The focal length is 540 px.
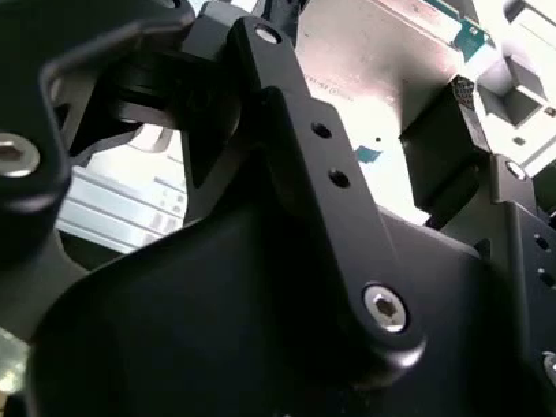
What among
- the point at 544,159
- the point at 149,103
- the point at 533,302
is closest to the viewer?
the point at 533,302

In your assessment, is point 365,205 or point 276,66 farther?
point 276,66

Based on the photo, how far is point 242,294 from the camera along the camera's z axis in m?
0.073

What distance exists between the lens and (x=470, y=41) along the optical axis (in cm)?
15.4

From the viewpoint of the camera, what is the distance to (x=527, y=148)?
19.55 inches

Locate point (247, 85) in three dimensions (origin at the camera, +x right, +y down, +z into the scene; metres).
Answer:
(-0.005, -0.023, 0.101)

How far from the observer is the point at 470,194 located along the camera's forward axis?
130mm

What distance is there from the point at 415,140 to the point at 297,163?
88 mm

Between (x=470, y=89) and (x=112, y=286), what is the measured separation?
0.124 metres

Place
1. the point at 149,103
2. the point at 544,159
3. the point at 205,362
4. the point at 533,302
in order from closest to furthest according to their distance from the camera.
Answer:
the point at 205,362
the point at 533,302
the point at 149,103
the point at 544,159

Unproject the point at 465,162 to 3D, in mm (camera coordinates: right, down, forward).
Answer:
(49, -12, 137)

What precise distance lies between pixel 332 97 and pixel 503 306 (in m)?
0.086

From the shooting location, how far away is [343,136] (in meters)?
0.094

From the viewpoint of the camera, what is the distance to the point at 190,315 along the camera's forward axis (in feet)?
0.221

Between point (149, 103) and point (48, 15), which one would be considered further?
point (149, 103)

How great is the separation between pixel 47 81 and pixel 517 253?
0.081 m

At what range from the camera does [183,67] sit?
108 mm

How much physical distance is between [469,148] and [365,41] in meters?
0.041

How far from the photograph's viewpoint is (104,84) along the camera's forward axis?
0.108 m

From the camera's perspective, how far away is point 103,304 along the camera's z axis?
0.209 feet

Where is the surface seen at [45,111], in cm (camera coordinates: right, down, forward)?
(-3.0, -1.3, 7.3)

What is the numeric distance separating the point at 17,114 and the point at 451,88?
11.9cm

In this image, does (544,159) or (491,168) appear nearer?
(491,168)
